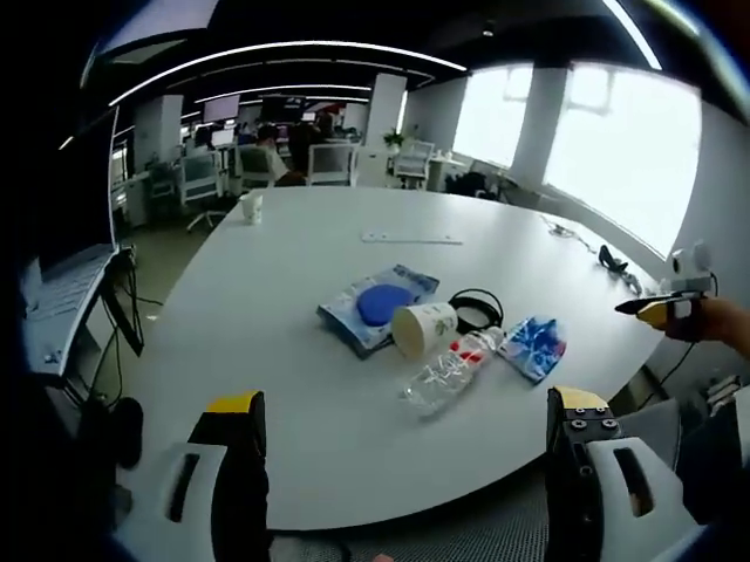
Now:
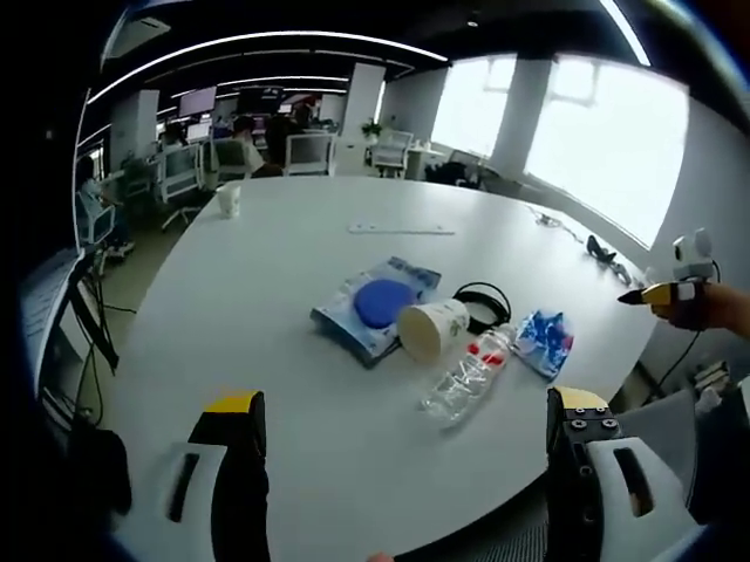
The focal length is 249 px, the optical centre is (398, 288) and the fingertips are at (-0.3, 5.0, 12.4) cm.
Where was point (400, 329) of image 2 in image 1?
[393, 327]
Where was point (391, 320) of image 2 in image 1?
[388, 319]
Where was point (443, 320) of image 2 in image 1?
[428, 319]
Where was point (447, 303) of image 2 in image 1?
[435, 305]
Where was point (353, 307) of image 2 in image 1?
[355, 307]
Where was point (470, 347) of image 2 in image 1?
[452, 344]
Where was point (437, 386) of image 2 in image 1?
[416, 377]
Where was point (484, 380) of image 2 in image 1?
[460, 374]
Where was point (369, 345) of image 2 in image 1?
[364, 340]
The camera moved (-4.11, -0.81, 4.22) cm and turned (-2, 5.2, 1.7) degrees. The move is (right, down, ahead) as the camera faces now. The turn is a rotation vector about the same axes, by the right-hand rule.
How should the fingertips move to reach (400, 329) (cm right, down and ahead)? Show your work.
Same point in image 1: (393, 327)
Lens distortion: small
With the camera's turn undone = (393, 327) rotated by (2, -5.2, -1.7) degrees = (371, 319)
Disparity in x = 371 - 400 = -29 px
Pixels from centre = 371 - 398 = -27 px
Depth = (focal length × move right - pixels from centre × move ahead) / disparity = (249 × (-4.11) - (-27) × 4.22) / (-29) = (-1023.39 - (-113.94)) / (-29) = -909.45 / (-29) = 31.4 cm
Right of the camera = (x - centre x) × depth / focal length = (400 - 398) × 31.4 / 249 = 0.3 cm
Down from the camera = (y - centre y) × depth / focal length = (329 - 288) × 31.4 / 249 = 5.2 cm
Offset = (right, down, depth) - fingertips = (0.3, 5.2, 31.4) - (-0.3, 5.0, 12.4) = (0.6, 0.2, 19.0) cm
Would the fingertips close on that exact spot? no
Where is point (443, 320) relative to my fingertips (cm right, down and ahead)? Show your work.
Same point in image 1: (428, 319)
Lens distortion: small
With the camera's turn undone = (428, 319) rotated by (2, -5.2, -1.7) degrees = (406, 309)
Disparity in x = 406 - 443 = -37 px
Pixels from centre = 406 - 398 = 8 px
Depth = (focal length × move right - pixels from centre × move ahead) / disparity = (249 × (-4.11) - 8 × 4.22) / (-37) = (-1023.39 - 33.76) / (-37) = -1057.15 / (-37) = 28.6 cm
Right of the camera = (x - centre x) × depth / focal length = (443 - 398) × 28.6 / 249 = 5.2 cm
Down from the camera = (y - centre y) × depth / focal length = (320 - 288) × 28.6 / 249 = 3.7 cm
Offset = (right, down, depth) - fingertips = (5.2, 3.7, 28.6) - (-0.3, 5.0, 12.4) = (5.5, -1.3, 16.2) cm
Would the fingertips close on that exact spot? no
